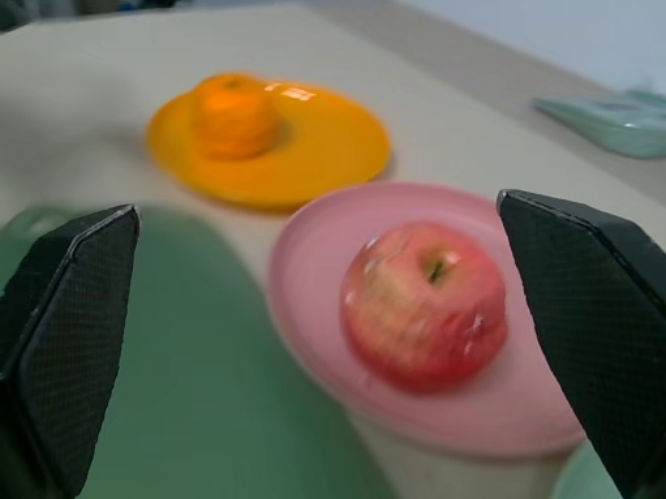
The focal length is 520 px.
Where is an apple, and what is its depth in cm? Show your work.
Location: (424, 292)
Endpoints: (418, 222), (428, 392)
Size in pixels = √((428 − 418)² + (392 − 222)²) = 170 px
True size ≈ 8.4 cm
Depth = focal length × true size ÷ size in pixels = 520 × 8.4 ÷ 170 = 25.7 cm
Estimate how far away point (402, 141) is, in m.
0.469
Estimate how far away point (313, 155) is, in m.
0.433
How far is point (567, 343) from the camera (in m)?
0.079
